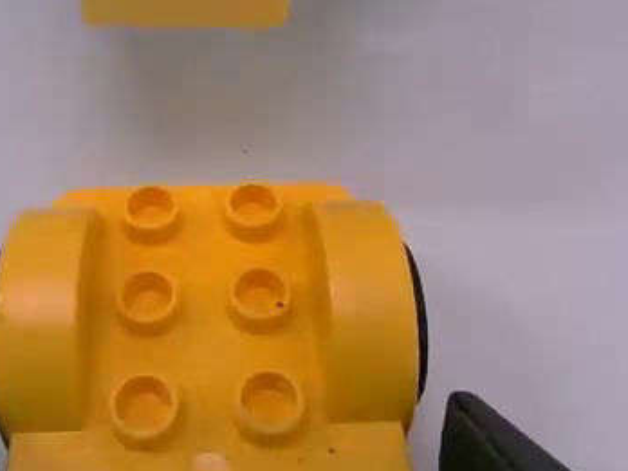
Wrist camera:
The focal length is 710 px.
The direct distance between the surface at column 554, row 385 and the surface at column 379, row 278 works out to 48 mm.
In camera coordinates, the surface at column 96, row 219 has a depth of 104 mm.
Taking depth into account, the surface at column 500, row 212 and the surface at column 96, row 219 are 82 mm apart.
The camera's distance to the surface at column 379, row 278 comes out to 96 mm.
